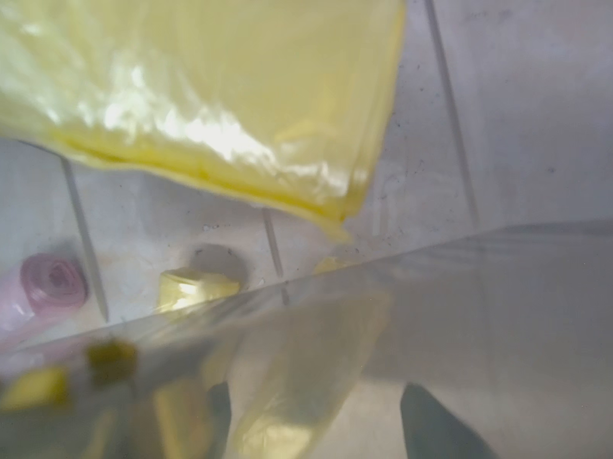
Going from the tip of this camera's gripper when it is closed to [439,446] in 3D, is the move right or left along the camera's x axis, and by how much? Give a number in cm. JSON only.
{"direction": "right", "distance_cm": 3.0}

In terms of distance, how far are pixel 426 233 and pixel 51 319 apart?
0.706ft

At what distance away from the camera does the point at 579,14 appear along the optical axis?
0.13 metres

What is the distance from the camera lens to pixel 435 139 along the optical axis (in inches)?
5.50

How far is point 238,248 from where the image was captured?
15.3cm

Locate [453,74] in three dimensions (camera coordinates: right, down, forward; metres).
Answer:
(0.081, -0.079, 0.142)

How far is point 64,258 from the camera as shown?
0.575ft

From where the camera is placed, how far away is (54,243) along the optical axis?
17.8 cm

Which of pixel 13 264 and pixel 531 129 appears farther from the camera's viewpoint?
pixel 13 264

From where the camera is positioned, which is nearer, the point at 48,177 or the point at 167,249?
the point at 167,249

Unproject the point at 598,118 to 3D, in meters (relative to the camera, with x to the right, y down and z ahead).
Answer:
(0.149, -0.053, 0.127)

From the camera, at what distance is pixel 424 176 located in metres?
0.14

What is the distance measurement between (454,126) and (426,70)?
3.3 centimetres

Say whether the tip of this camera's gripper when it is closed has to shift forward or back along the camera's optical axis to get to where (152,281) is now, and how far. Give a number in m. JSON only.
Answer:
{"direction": "forward", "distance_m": 0.071}

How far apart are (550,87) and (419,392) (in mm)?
168

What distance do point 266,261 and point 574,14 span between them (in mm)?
205

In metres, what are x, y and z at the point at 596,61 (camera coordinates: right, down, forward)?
(0.150, -0.081, 0.130)

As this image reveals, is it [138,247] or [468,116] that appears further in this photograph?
[138,247]

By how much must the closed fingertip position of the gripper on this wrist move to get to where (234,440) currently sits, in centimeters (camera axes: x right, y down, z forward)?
(-4.5, 5.4, 4.8)

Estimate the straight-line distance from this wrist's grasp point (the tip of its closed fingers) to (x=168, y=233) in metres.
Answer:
0.13

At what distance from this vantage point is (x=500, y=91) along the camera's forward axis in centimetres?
13.7

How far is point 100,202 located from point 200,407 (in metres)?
0.14

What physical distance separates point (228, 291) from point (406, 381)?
0.11 meters

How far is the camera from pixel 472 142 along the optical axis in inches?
5.37

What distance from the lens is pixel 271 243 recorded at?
150 millimetres
